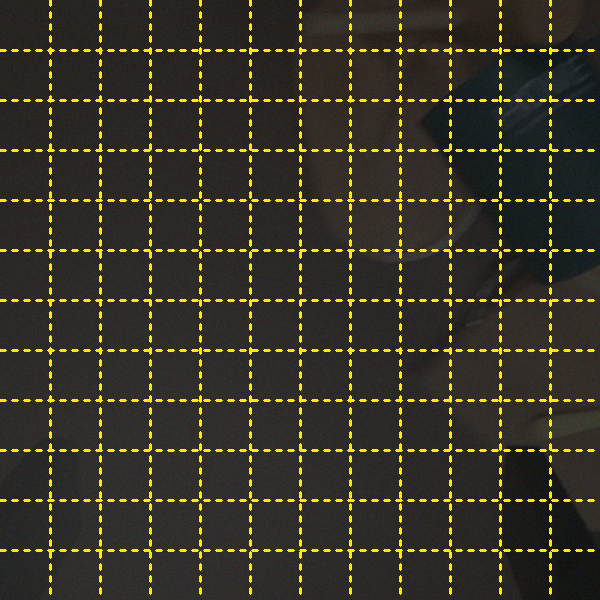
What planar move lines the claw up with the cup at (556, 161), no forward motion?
Jog 92 millimeters to the right and 72 millimeters up.
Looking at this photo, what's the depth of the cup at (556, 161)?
About 270 millimeters from the camera.
